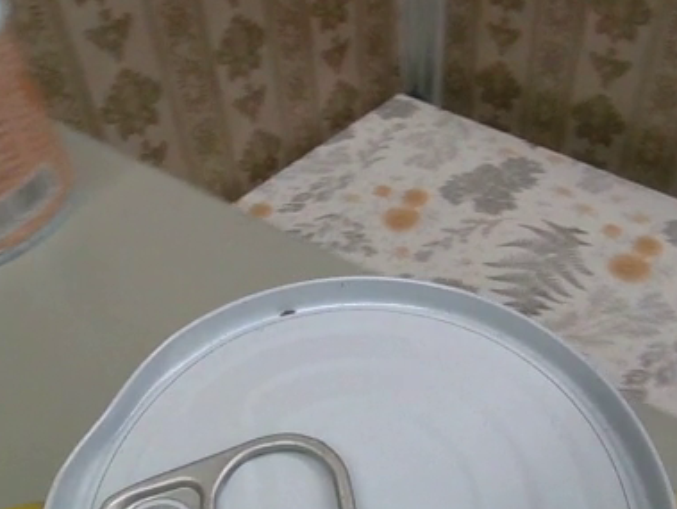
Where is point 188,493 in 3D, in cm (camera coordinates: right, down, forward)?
(-1.8, 2.8, 8.1)

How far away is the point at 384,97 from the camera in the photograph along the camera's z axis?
97.7 centimetres

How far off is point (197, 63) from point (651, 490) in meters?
0.695

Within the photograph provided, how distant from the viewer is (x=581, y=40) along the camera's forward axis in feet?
2.648

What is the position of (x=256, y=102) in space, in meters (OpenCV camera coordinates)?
(-0.093, -0.172, 0.796)

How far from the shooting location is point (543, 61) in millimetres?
856

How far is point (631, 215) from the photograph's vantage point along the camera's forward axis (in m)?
0.747

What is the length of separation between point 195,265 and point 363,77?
0.757 meters

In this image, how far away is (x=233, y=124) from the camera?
0.784 m

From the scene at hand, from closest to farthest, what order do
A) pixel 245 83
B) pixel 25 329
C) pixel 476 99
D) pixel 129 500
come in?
pixel 129 500, pixel 25 329, pixel 245 83, pixel 476 99

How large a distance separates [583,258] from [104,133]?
0.486 m

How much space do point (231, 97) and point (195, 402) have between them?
27.86 inches

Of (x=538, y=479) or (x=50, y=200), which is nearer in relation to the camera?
(x=538, y=479)

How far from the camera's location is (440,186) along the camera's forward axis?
806 millimetres

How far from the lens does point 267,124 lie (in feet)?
2.703

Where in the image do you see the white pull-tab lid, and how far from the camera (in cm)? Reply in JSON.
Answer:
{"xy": [361, 499], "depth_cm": 8.0}

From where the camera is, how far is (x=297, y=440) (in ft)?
0.276

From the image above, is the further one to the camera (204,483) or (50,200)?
(50,200)
